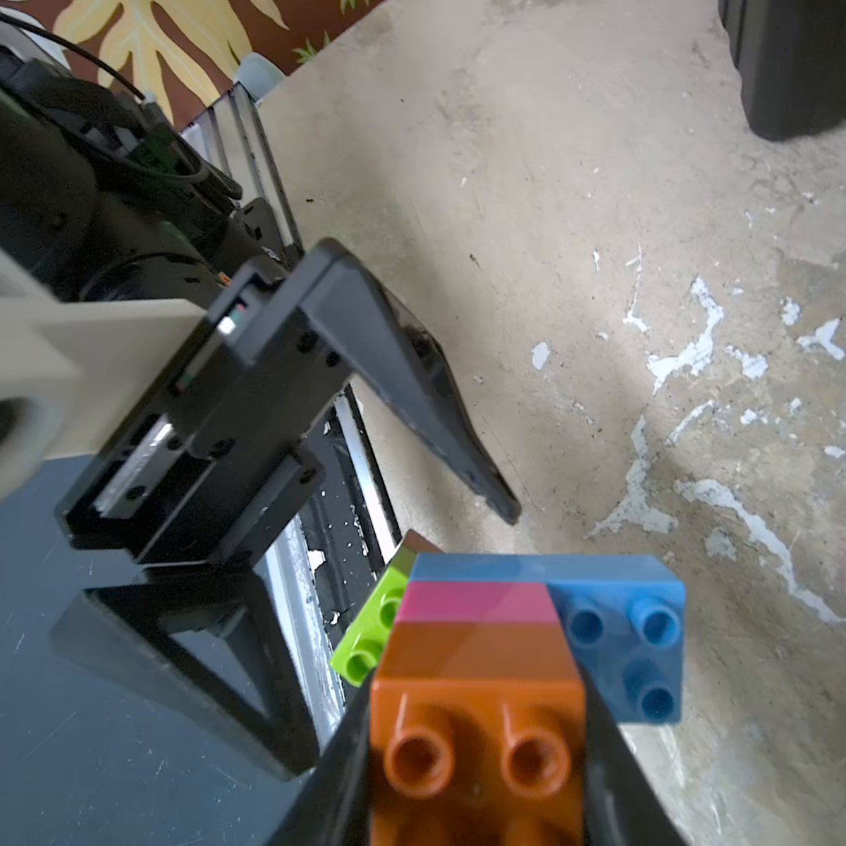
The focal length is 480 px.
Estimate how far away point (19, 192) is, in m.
0.136
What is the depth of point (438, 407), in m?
0.132
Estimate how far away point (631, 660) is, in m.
0.108
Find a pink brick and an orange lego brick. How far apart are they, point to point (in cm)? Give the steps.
Pink brick: at (436, 601), depth ~ 9.7 cm
Orange lego brick: at (479, 689), depth ~ 6.9 cm
Difference across the image ~ 0.8 cm
Depth difference = 9.7 - 6.9 = 2.8 cm
Total distance = sqrt(difference across the image**2 + depth difference**2) = sqrt(0.8**2 + 2.8**2) = 2.9 cm
